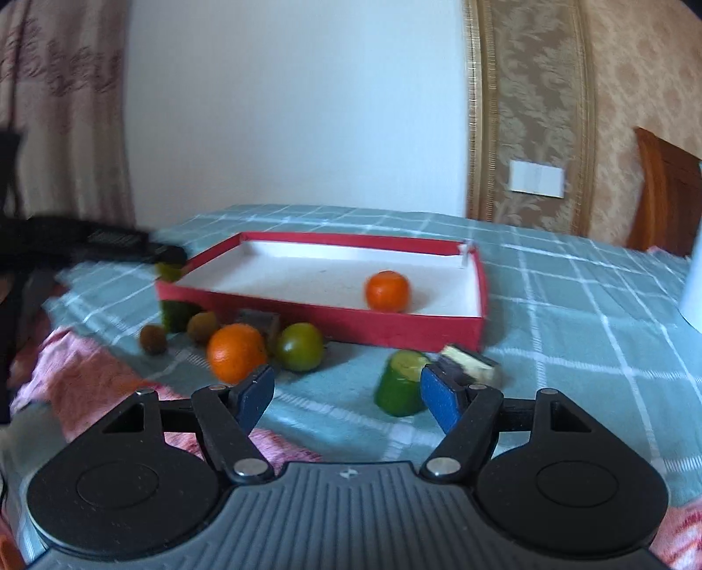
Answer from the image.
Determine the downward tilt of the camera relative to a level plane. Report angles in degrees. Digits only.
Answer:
24
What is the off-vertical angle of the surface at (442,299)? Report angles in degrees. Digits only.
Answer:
88
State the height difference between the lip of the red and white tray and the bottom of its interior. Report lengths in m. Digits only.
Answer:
0.03
